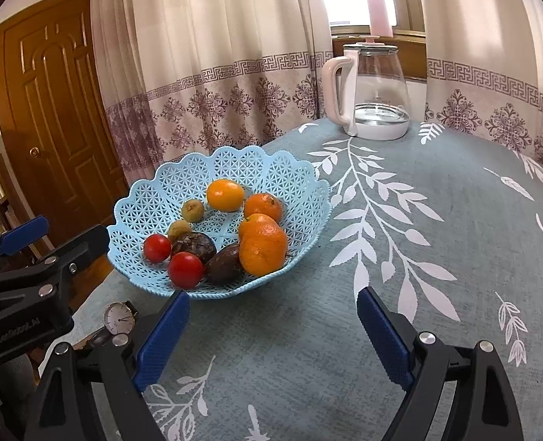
Can you tell how far the wristwatch @ x=119, y=318 is from the camera? Use mm. A rough figure will do. Just the number.
165
Can you tell how far point x=230, y=144 is from the camera? Use mm. A rough figure will do. Just the number.
836
Can you tell how far the grey-blue leaf-print tablecloth @ x=408, y=241 is from the camera? Use mm. A rough figure will do. Just the number.
201
Can you tell how far the light blue lattice basket @ x=150, y=203 is from the camera? Use mm. A rough figure will do. Just the number.
248
Can you tell how far point x=319, y=290 is from the camera? Use mm. A rough figure will do. Just the number.
181
